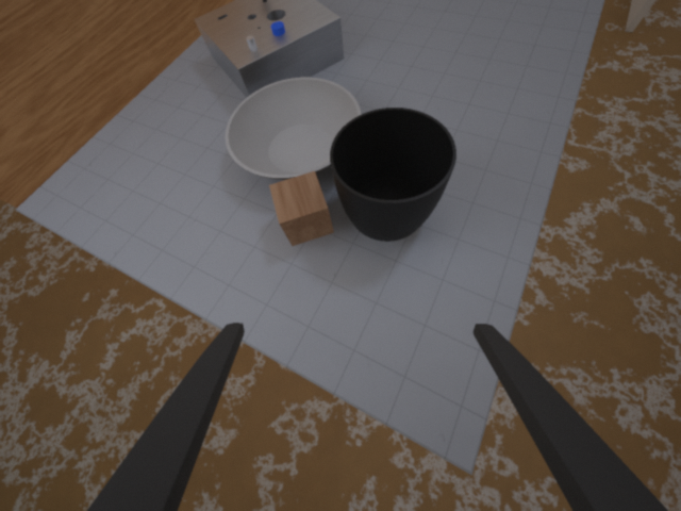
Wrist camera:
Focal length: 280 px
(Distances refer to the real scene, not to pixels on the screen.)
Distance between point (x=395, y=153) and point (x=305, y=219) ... 11.7 centimeters
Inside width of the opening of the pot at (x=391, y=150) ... 9.5 centimeters
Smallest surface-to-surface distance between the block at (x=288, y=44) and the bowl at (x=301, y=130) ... 3.1 centimeters
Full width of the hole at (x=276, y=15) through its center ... 2.7 centimeters
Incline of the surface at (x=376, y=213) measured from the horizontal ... 88°
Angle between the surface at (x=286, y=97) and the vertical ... 42°
